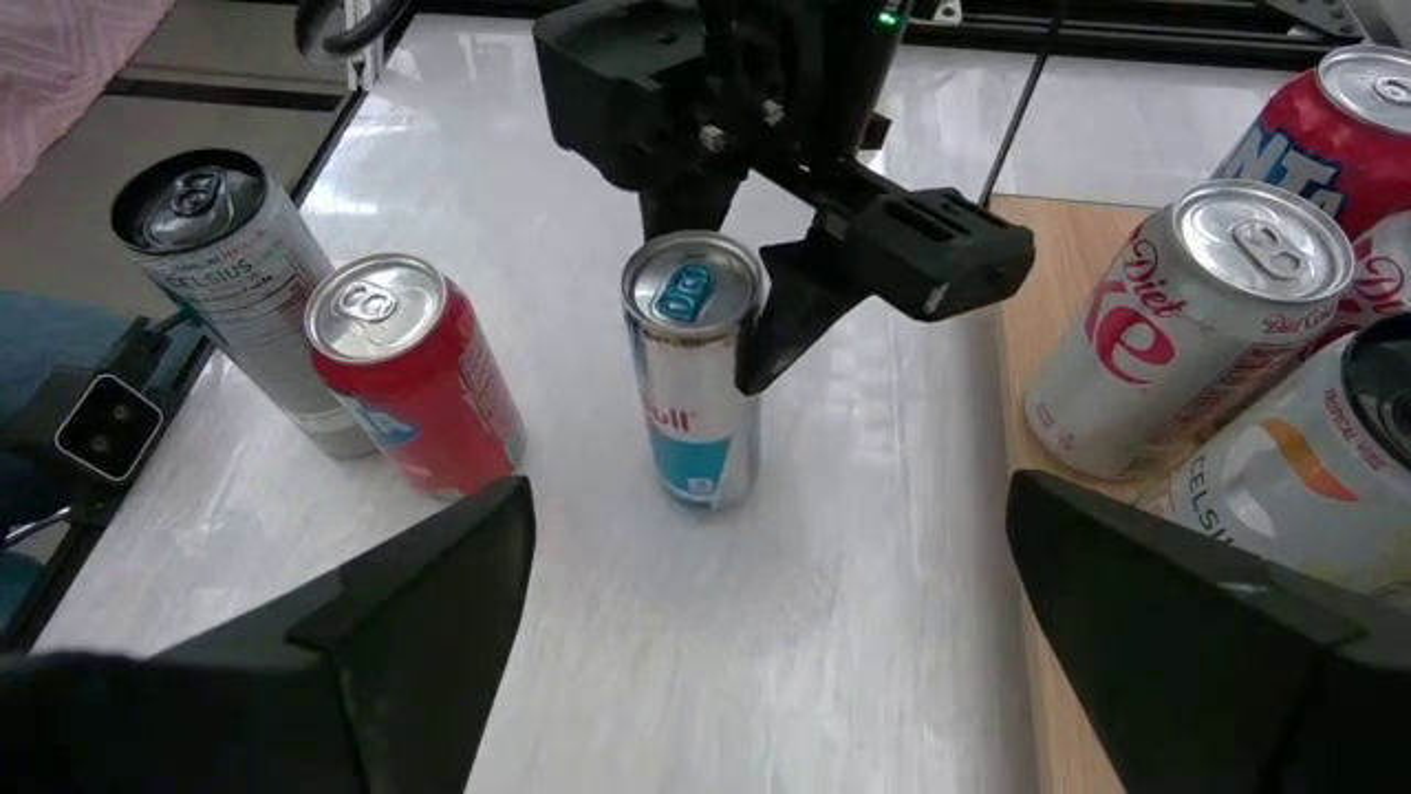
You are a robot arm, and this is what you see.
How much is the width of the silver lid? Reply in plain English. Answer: Looks like 5.0 cm.
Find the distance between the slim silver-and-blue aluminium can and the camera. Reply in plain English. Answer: Its depth is about 27.0 cm.
